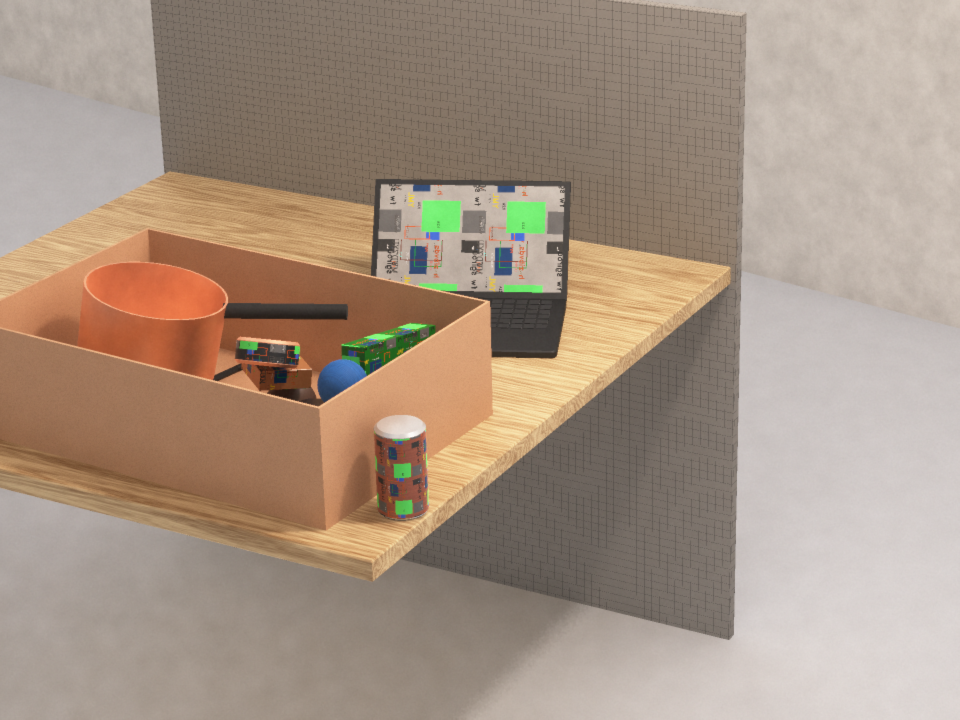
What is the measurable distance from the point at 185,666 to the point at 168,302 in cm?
87.2

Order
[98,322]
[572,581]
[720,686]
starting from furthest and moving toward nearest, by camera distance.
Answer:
[572,581] > [720,686] > [98,322]

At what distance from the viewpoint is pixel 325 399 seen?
3138 mm

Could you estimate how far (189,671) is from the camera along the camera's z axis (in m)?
4.080

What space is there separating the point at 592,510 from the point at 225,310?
3.408 ft

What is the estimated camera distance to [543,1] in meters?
3.855

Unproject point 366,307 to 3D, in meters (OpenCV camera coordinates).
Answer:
(-0.160, -0.074, 3.423)

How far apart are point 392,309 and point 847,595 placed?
125.6 centimetres

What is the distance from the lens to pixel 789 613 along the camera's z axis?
165.77 inches

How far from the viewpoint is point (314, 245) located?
13.116 feet

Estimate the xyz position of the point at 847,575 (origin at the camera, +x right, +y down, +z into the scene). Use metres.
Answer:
(0.657, 0.385, 4.330)

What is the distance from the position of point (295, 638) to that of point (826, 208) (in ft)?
6.219

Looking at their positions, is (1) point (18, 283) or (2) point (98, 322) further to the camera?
(1) point (18, 283)

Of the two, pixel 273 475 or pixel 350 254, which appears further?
pixel 350 254

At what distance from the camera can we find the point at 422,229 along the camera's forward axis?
12.364 ft

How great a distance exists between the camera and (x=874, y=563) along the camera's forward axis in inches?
172.00

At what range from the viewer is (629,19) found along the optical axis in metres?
3.791
